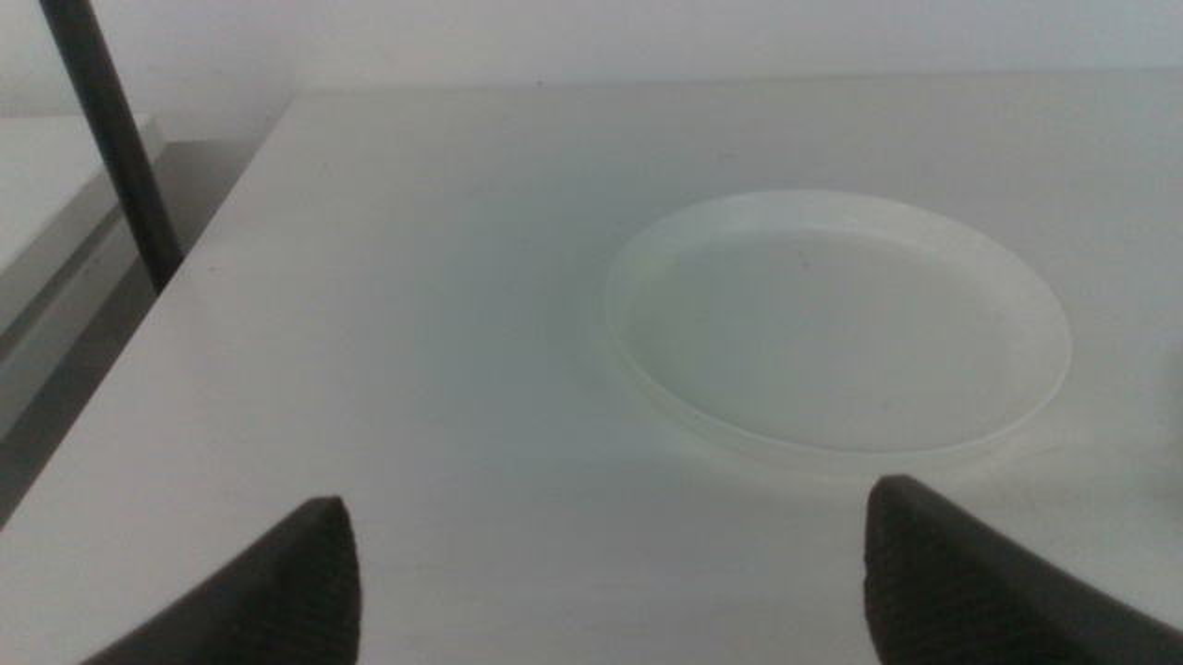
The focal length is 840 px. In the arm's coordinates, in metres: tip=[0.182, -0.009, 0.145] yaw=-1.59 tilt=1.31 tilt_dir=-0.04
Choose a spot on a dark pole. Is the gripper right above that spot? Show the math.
Dark pole: at (141, 204)
Going straight down, the gripper lands: below the image
Offset right in the image ~ -0.216 m
Offset up in the image ~ 0.291 m
Image right, in the arm's axes = (cos(yaw), sin(yaw)) = (cos(-1.59), sin(-1.59)) = (-0.019, -1.000)
Image up, in the arm's axes = (-sin(yaw), cos(yaw)) = (1.000, -0.019)
Move = offset right * image right + offset up * image up = -0.216 * (-0.019, -1.000) + 0.291 * (1.000, -0.019) = (0.295, 0.210) m
Target = tip + move = (0.182, -0.009) + (0.295, 0.210) = (0.477, 0.201) m
Length of the move = sqrt(0.295**2 + 0.210**2) = 0.362 m
Lined up (within 0.02 m)? 0.362 >= 0.02, so no
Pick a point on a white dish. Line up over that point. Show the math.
White dish: at (840, 331)
Going straight down, the gripper lands: below the image
Offset right in the image ~ 0.110 m
Offset up in the image ~ 0.218 m
Image right, in the arm's axes = (cos(yaw), sin(yaw)) = (cos(-1.59), sin(-1.59)) = (-0.019, -1.000)
Image up, in the arm's axes = (-sin(yaw), cos(yaw)) = (1.000, -0.019)
Move = offset right * image right + offset up * image up = 0.110 * (-0.019, -1.000) + 0.218 * (1.000, -0.019) = (0.216, -0.114) m
Target = tip + move = (0.182, -0.009) + (0.216, -0.114) = (0.398, -0.123) m
Length of the move = sqrt(0.216**2 + (-0.114)**2) = 0.244 m
Lined up already (within 0.02 m)? 0.244 >= 0.02, so no
